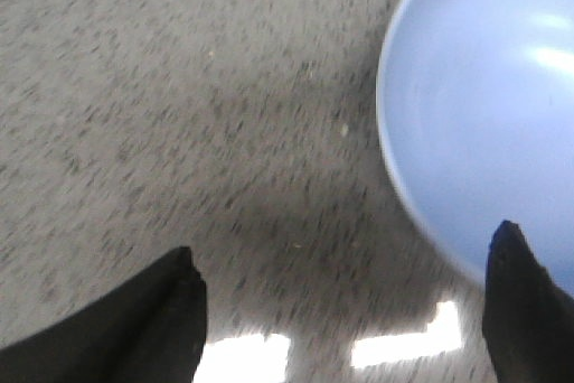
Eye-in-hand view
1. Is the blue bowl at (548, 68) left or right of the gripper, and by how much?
right 3.2 inches
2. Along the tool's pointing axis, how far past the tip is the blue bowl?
5.3 inches
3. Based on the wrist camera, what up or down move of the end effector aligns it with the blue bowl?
up 1.2 inches
